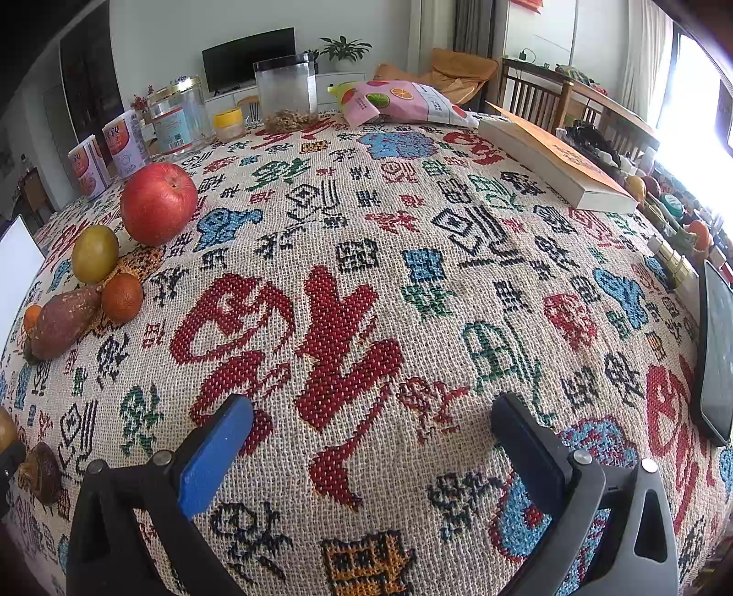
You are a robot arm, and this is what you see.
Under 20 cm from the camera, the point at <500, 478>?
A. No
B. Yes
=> B
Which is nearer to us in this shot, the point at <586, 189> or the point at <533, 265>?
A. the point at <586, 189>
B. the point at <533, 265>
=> B
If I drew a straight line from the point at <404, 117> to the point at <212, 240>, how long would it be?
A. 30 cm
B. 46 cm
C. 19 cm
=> A
